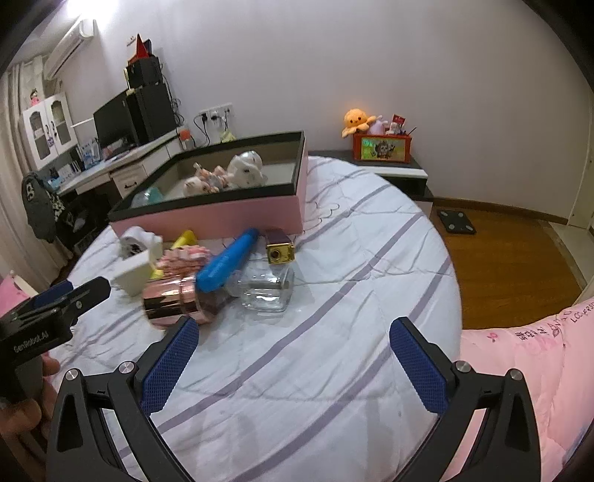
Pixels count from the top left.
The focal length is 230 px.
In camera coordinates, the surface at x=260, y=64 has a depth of 0.982 m.
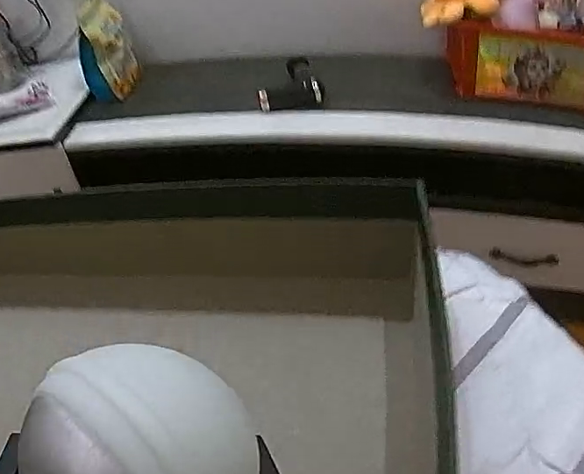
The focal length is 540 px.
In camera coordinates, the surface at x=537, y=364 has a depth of 0.214 m.
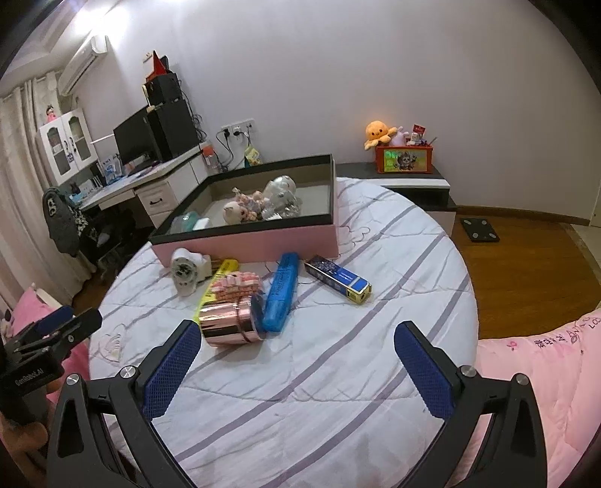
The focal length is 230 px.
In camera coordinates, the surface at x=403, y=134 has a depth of 1.013 m.
